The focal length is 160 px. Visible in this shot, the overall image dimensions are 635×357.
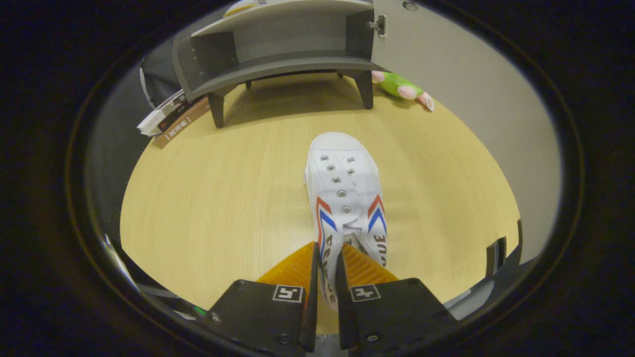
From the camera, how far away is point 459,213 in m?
0.195

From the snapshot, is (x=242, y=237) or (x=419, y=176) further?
(x=419, y=176)

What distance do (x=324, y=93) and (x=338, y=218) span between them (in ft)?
1.250

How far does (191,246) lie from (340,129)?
0.349 meters

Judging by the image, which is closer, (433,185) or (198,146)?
(433,185)

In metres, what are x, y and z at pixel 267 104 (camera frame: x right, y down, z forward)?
(-0.139, -0.233, 0.345)

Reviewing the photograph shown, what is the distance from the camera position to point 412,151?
25.9 centimetres

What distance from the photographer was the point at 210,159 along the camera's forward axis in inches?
10.10

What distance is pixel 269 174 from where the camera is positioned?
0.773 ft

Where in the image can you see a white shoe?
(345, 198)

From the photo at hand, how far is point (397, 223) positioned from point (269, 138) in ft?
0.874

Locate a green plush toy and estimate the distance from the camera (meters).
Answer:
[402, 89], 0.295 meters

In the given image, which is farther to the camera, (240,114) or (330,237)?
(240,114)

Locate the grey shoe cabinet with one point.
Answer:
[278,64]

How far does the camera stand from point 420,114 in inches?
13.06

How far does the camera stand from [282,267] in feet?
0.345

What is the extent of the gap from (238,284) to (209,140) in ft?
1.153

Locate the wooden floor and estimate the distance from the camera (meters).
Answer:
(223, 198), 0.216 meters

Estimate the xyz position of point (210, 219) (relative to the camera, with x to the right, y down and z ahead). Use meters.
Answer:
(-0.168, 0.060, 0.197)

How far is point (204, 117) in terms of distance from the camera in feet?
1.138

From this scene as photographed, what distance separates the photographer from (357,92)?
0.373m
